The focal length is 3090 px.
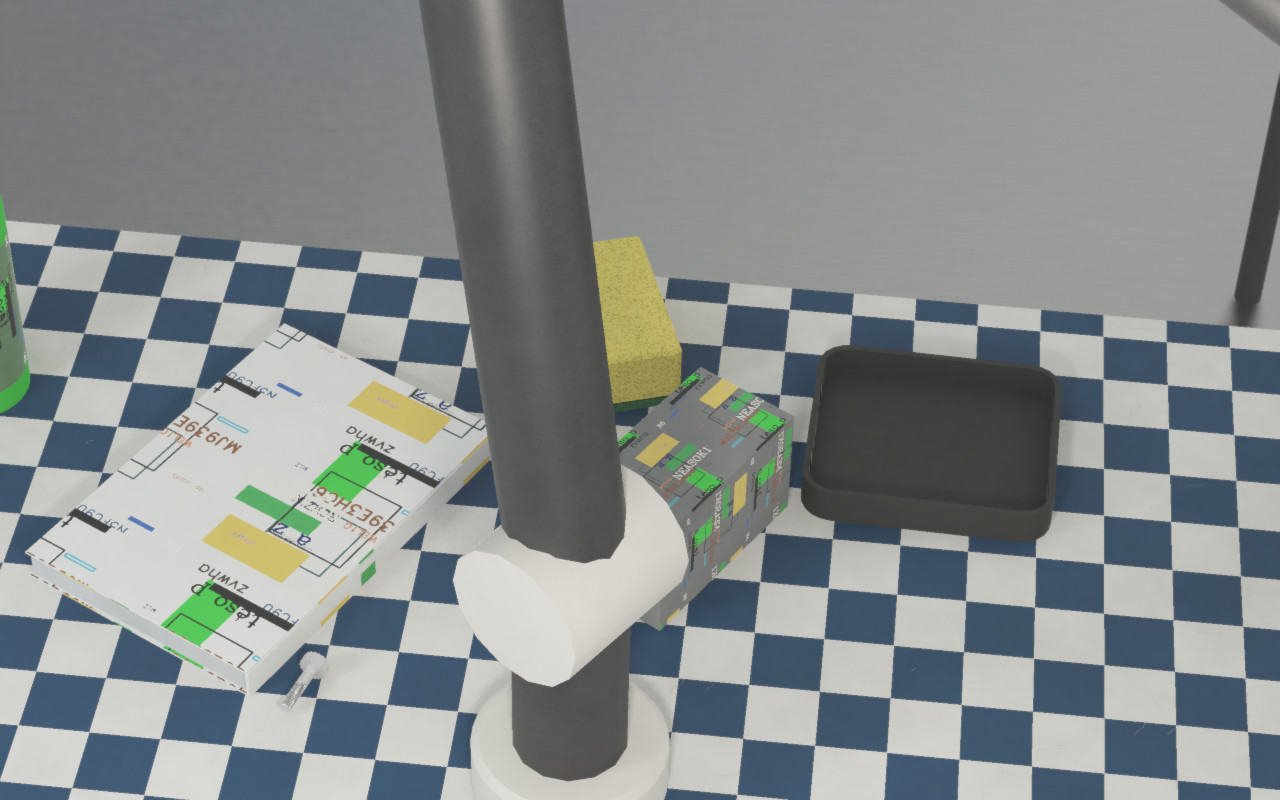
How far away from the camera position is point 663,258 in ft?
10.70

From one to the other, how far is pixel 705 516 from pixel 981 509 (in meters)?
0.16

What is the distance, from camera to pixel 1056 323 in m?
1.79

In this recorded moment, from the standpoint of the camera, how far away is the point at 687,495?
1.59 m

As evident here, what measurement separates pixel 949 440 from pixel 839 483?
72mm

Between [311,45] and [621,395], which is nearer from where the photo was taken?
[621,395]

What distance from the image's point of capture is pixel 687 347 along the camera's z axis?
1.77 m

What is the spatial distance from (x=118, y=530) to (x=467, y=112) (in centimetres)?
47.4

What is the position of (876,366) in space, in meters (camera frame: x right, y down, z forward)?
(0.134, -0.019, 1.747)

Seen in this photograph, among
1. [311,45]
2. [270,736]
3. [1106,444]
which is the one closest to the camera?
[270,736]

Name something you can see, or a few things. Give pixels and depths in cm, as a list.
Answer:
- bolt (310, 670): 157.3 cm
- book (263, 507): 164.5 cm

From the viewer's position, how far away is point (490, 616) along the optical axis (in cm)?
142.1

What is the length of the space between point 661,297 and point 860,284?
151.1cm

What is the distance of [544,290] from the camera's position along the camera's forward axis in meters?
1.30

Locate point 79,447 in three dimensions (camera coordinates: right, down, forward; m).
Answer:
(-0.309, 0.026, 1.701)

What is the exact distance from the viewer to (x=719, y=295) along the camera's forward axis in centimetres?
180.3

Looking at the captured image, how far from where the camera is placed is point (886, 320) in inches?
70.49
